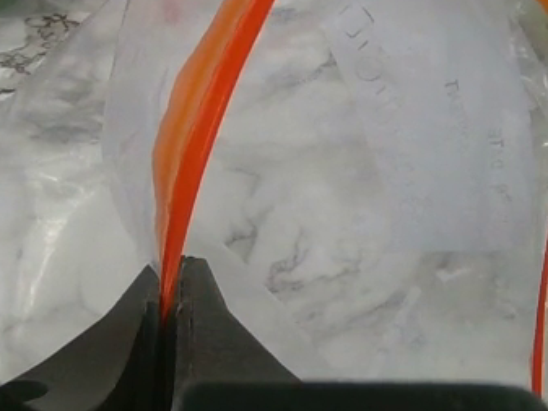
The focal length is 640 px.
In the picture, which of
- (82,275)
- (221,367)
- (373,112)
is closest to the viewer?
(221,367)

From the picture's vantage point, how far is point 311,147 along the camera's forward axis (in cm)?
33.6

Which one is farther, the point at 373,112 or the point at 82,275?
the point at 373,112

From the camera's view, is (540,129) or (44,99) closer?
(44,99)

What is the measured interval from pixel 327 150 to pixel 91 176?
12.3cm

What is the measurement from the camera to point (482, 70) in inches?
13.67

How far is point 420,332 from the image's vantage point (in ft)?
1.089

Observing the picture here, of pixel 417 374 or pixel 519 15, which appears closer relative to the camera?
pixel 417 374

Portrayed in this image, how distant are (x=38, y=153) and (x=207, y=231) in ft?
0.315

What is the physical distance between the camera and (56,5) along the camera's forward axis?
328 mm

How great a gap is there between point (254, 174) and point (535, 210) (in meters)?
0.148

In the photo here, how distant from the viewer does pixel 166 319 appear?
4.11 inches

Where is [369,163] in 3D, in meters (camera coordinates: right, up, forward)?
(0.049, 0.022, 0.339)

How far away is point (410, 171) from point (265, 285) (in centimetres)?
9.6

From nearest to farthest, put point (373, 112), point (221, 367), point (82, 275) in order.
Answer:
point (221, 367)
point (82, 275)
point (373, 112)

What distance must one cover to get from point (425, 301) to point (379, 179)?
66 millimetres

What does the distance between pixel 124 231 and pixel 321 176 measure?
4.14 inches

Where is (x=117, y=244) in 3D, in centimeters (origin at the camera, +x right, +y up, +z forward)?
(-7.9, -2.0, 31.7)

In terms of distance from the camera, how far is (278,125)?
1.100ft

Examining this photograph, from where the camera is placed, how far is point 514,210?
34.4 centimetres

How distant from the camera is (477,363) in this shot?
1.095 feet

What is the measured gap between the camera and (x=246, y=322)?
1.053 ft

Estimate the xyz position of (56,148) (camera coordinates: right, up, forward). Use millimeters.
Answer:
(-112, 29, 318)
